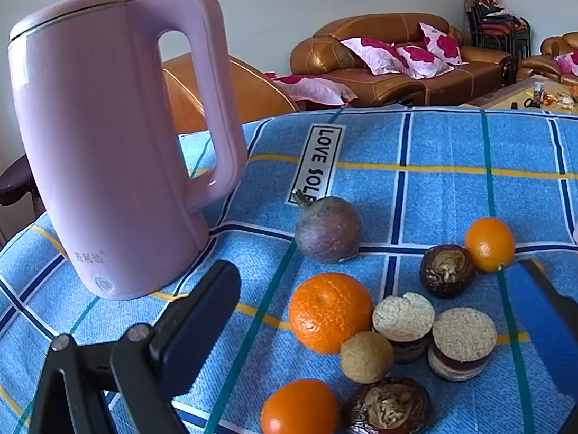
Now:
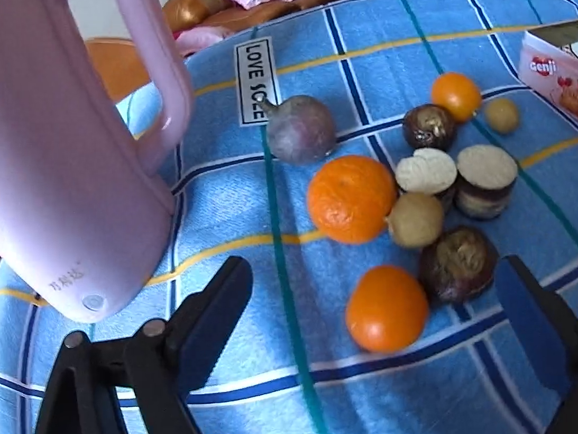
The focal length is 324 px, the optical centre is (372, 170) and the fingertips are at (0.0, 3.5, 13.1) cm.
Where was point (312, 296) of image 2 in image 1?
[260, 373]
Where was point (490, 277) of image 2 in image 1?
out of view
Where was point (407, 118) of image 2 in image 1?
[428, 253]
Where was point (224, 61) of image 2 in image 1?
[297, 135]
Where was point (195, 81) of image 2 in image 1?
[267, 144]
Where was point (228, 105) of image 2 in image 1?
[283, 179]
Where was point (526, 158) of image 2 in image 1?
[528, 332]
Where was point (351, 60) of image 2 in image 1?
[409, 174]
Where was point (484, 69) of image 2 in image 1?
[539, 217]
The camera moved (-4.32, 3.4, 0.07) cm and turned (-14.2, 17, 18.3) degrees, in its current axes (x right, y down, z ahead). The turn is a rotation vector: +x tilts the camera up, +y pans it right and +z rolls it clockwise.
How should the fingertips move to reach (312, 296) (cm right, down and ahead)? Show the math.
Same point in image 1: (260, 373)
Lens distortion: large, but it has little effect on this depth
Corrected for the turn = (260, 373) rotated by (14.2, -17, -18.3) degrees = (223, 330)
Shift in x = 223 - 312 = -89 px
Pixels from centre = 223 - 372 = -149 px
Depth = (focal length · move right - pixels from centre · move ahead) / shift = (324 · (-4.32) - (-149) · 0.07) / (-89) = (-1399.68 - (-10.43)) / (-89) = -1389.25 / (-89) = 15.6 cm
Right of the camera ≈ -3.1 cm
Down from the camera ≈ 6.5 cm
Offset = (right, down, depth) - fingertips = (-3.1, 6.5, 15.6) - (0.0, 3.5, 13.1) = (-3.1, 3.0, 2.5) cm
Would closing now pinch that exact spot? no
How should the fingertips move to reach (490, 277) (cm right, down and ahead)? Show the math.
Same point in image 1: out of view, so can't triangulate
Depth by eye ≈ 13.4 cm
Right of the camera ≈ 5.3 cm
Down from the camera ≈ 4.8 cm
Offset = (right, down, depth) - fingertips = (5.3, 4.8, 13.4) - (0.0, 3.5, 13.1) = (5.3, 1.3, 0.3) cm
Would closing now pinch that exact spot? no
